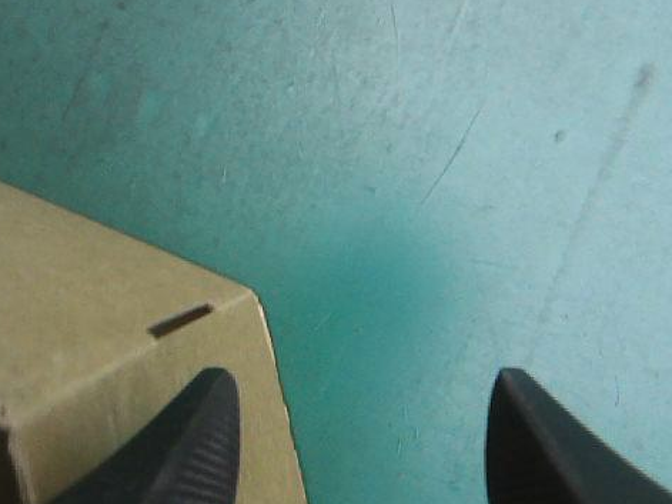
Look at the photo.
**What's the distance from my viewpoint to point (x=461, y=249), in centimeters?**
26.7 centimeters.

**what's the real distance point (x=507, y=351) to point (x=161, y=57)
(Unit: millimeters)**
172 millimeters.

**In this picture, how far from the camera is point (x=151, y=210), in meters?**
0.271 meters.

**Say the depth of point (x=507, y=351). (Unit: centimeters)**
26.9 centimeters.

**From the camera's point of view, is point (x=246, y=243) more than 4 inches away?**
Yes.

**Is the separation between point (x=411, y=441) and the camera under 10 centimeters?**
No.

